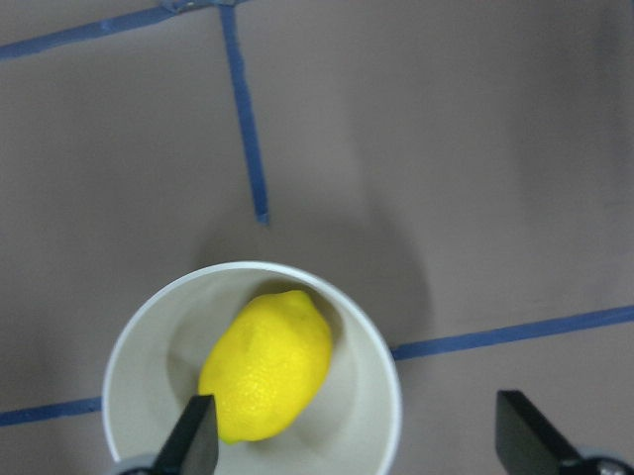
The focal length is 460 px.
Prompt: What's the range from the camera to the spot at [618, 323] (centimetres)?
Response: Approximately 28.7cm

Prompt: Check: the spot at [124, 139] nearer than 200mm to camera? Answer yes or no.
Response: No

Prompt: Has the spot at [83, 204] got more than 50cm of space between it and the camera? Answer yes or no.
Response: No

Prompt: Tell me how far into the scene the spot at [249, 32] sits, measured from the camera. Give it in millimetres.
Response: Approximately 286mm

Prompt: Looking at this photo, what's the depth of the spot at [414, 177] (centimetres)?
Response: Approximately 28.7cm

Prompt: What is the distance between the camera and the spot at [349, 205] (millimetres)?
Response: Approximately 291mm

